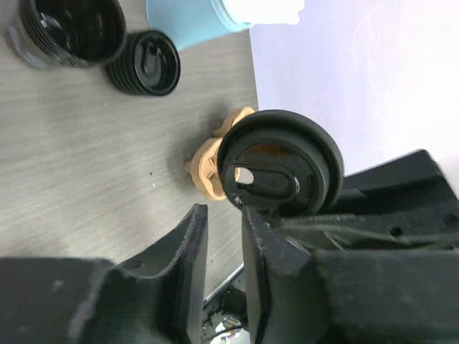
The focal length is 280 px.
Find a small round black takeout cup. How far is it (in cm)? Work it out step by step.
Pixel: (145, 69)
Edge pixels: (142, 32), (142, 94)
Size in the image = 94 - 32 = 62 px
Real size ≈ 8.0 cm
Depth = focal length × real size / size in the image = 280 × 8.0 / 62 = 36.1 cm
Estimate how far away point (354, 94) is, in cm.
64.6
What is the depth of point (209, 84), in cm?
59.2
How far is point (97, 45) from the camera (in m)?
0.308
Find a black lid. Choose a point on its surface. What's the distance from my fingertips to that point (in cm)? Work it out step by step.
Where the fingertips would meet: pixel (223, 208), depth ≈ 14.9 cm
Black lid: pixel (292, 158), depth ≈ 17.9 cm
Forward = object depth - fingertip depth = 17.9 - 14.9 = 3.0 cm
Right of the fingertips ≈ 4.3 cm
Down from the fingertips ≈ -2.8 cm
Distance = √(forward² + right² + down²) = √(3.0² + 4.3² + (-2.8)²) = 5.9 cm
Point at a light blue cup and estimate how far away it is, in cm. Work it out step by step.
Pixel: (190, 21)
Edge pixels: (150, 25), (251, 25)
Size in the image = 251 - 150 = 101 px
Real size ≈ 16.9 cm
Depth = focal length × real size / size in the image = 280 × 16.9 / 101 = 46.9 cm
